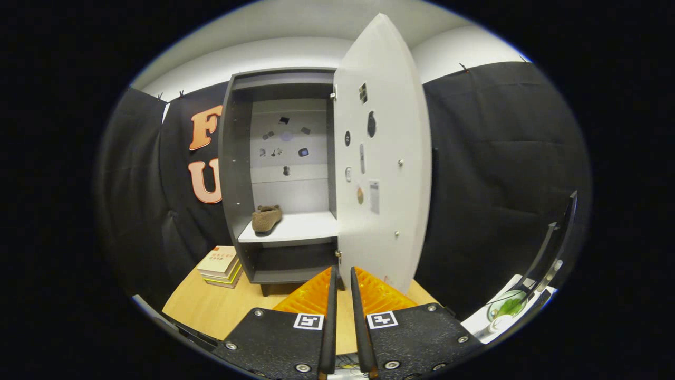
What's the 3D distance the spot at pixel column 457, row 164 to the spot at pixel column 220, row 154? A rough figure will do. Somewhere around 113 centimeters.
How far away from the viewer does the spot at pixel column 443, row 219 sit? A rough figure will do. About 98 centimeters from the camera.
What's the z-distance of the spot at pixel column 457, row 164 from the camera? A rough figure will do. 84 centimeters.
